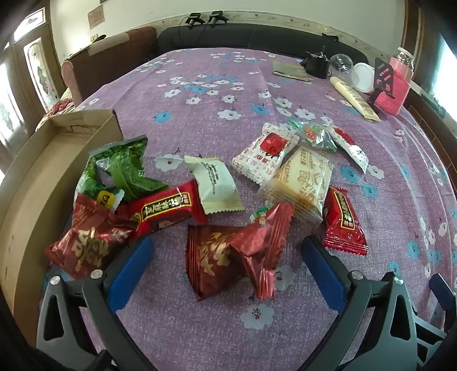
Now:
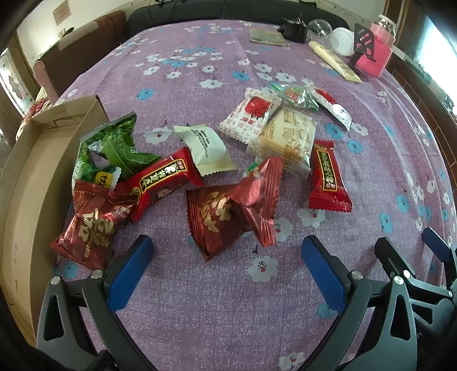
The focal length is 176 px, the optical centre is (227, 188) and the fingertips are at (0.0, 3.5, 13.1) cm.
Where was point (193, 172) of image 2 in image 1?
[197, 208]
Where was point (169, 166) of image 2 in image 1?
[173, 198]
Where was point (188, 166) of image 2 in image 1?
[193, 201]
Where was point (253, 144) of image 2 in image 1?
[266, 187]
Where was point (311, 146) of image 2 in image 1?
[325, 192]
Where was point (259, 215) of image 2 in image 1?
[259, 265]
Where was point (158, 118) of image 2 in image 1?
[171, 144]
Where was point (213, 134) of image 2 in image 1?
[224, 170]
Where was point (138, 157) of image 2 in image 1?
[144, 183]
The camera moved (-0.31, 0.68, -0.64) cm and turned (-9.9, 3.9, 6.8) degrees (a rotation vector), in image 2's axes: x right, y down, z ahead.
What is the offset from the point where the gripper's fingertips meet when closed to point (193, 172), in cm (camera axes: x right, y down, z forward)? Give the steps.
Same point in image 1: (197, 208)
Lens distortion: small
Corrected for the turn = (197, 208) rotated by (9.9, -3.9, -6.8) degrees = (186, 182)
Parallax in y = 182 - 172 = 10 px
Pixels from centre = 182 - 188 = -6 px
Depth = (focal length * move down - pixels from centre * move ahead) / parallax = (176 * 0.68 - (-6) * (-0.64)) / 10 = (119.68 - 3.84) / 10 = 115.84 / 10 = 11.6 cm
Right of the camera = (x - centre x) * depth / focal length = (193 - 227) * 11.6 / 176 = -2.2 cm
Down from the camera = (y - centre y) * depth / focal length = (172 - 188) * 11.6 / 176 = -1.1 cm
Offset = (right, down, depth) - fingertips = (-2.2, -1.1, 11.6) - (0.0, 3.5, 13.1) = (-2.2, -4.6, -1.5) cm
Would the fingertips close on that exact spot? no
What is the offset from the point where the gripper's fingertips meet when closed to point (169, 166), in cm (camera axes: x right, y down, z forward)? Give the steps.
Same point in image 1: (173, 198)
Lens distortion: too large to triangulate
Depth by eye: about 11.5 cm
Right of the camera = (x - centre x) * depth / focal length = (169 - 227) * 11.5 / 176 = -3.8 cm
Down from the camera = (y - centre y) * depth / focal length = (166 - 188) * 11.5 / 176 = -1.4 cm
Offset = (right, down, depth) - fingertips = (-3.8, -1.4, 11.5) - (0.0, 3.5, 13.1) = (-3.8, -4.9, -1.6) cm
Would the fingertips close on that exact spot? no
